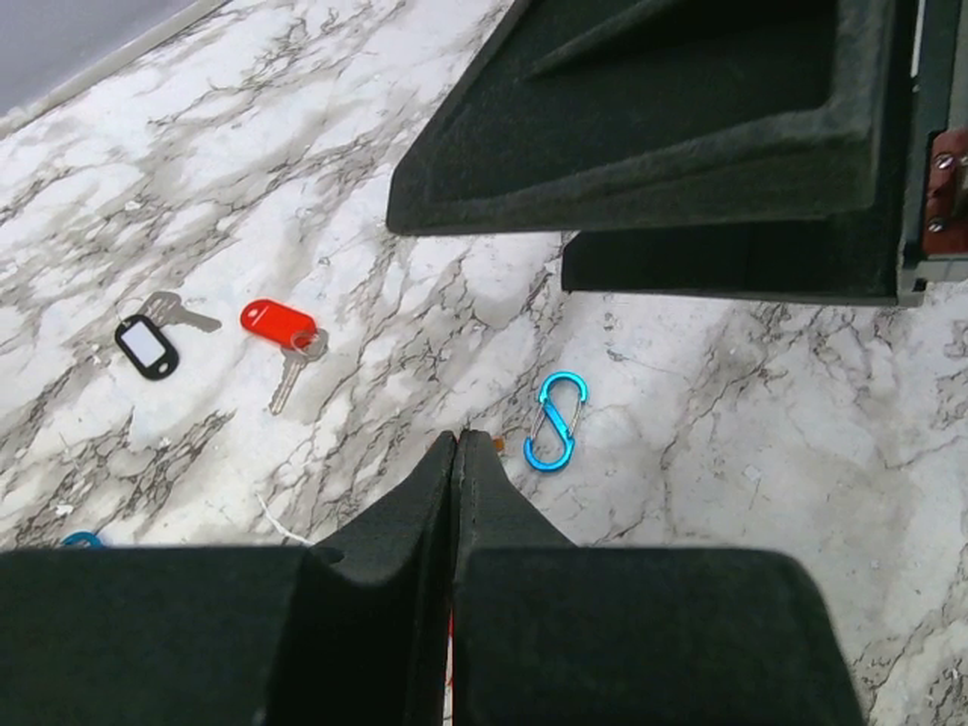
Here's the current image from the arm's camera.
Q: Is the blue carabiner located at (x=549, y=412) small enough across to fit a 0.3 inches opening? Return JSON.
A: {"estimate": false}
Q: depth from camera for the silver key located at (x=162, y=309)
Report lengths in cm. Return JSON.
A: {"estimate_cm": 34.4}
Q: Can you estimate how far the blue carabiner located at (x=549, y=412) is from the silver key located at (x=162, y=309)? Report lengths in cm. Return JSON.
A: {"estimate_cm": 23.4}
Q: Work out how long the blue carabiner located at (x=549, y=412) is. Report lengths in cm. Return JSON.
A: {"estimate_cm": 5.2}
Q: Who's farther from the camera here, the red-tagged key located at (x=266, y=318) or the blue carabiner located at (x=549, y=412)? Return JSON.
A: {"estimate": "red-tagged key"}
